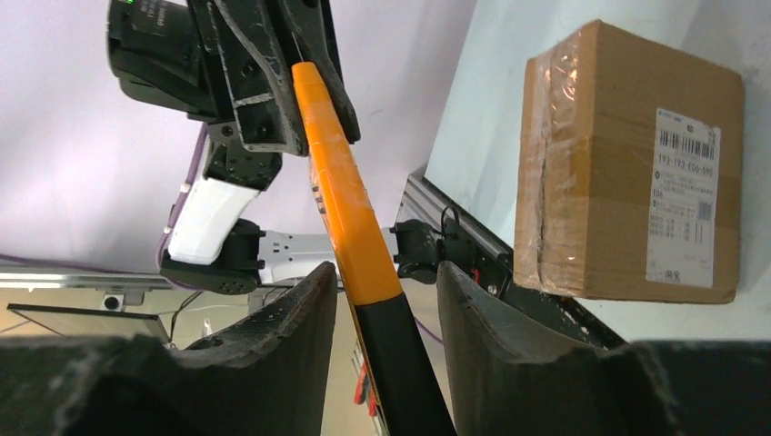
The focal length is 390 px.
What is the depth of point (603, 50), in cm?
27.6
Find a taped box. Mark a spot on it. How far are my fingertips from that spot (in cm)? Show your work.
Where the fingertips would meet: at (387, 265), depth ≈ 14.9 cm
Taped box: at (630, 186), depth ≈ 28.0 cm
Forward = object depth − fingertip depth = 28.0 − 14.9 = 13.1 cm
Right of the fingertips ≈ 17.5 cm
Down from the fingertips ≈ -4.1 cm
Total distance = √(forward² + right² + down²) = √(13.1² + 17.5² + (-4.1)²) = 22.2 cm
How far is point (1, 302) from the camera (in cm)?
68.2
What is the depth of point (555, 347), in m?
0.067
